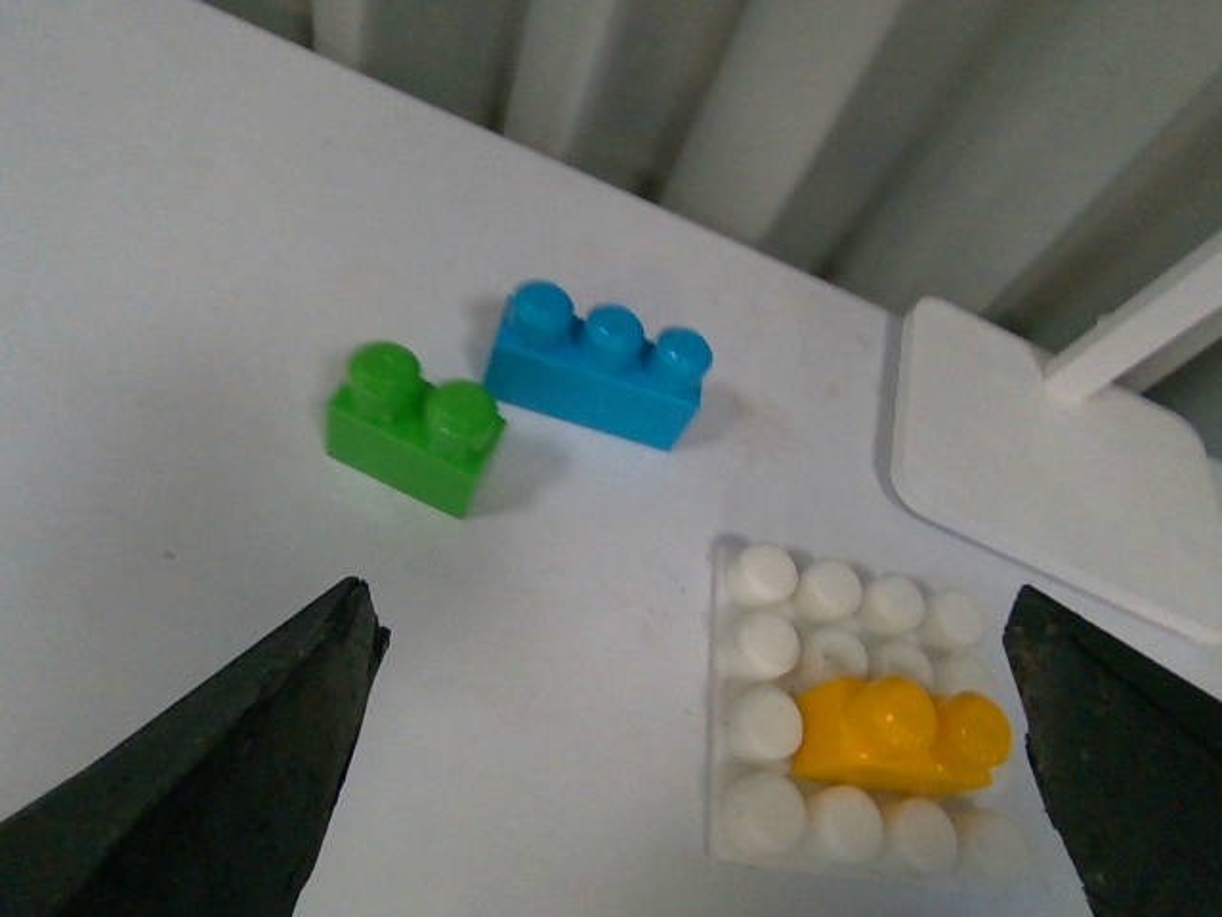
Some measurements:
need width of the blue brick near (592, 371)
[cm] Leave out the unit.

5.7

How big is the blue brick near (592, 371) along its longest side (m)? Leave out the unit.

0.091

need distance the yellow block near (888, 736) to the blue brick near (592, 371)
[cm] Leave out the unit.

18.1

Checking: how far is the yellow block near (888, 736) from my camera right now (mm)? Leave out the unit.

258

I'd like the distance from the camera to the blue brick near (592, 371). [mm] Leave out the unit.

327

